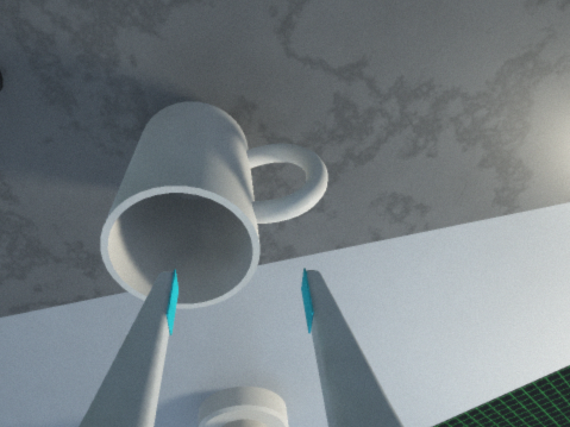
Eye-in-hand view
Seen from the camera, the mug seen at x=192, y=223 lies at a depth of 9.1 inches.
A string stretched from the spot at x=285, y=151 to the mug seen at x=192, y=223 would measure 2.7 inches.
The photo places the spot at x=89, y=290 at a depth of 11.3 inches.
